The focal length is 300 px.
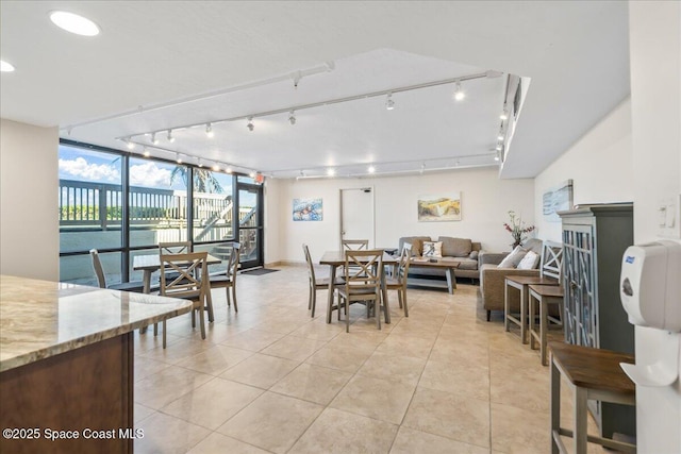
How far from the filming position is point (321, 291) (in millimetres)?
5363

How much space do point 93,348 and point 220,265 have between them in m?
6.49

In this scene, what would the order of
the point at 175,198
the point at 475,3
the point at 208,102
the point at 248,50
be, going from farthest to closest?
1. the point at 175,198
2. the point at 208,102
3. the point at 248,50
4. the point at 475,3

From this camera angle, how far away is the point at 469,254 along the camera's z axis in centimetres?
650

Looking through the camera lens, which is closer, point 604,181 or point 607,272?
point 607,272

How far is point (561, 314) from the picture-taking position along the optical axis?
317 cm

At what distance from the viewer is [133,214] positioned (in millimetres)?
5180

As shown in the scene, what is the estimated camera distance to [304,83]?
2568mm

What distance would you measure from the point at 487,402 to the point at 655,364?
134cm

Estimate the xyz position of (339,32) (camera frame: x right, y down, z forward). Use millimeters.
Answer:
(-3, -980, 1504)

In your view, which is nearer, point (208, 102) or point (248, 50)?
point (248, 50)

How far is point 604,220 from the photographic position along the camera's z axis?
1.70 metres

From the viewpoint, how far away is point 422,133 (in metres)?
4.05

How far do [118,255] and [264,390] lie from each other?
428cm

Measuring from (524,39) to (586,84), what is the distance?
927 millimetres

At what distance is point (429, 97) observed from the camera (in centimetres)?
289

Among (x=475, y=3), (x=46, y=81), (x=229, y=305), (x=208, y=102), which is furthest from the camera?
(x=229, y=305)

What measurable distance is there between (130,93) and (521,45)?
2619 mm

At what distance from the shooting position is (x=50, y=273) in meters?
2.87

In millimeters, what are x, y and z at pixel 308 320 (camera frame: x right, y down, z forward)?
(-406, 1170, 3736)

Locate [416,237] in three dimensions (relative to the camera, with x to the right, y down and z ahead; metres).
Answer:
(1.77, 0.25, 6.95)

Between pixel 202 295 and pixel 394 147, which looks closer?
pixel 202 295

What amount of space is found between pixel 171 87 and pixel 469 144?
4.05 meters
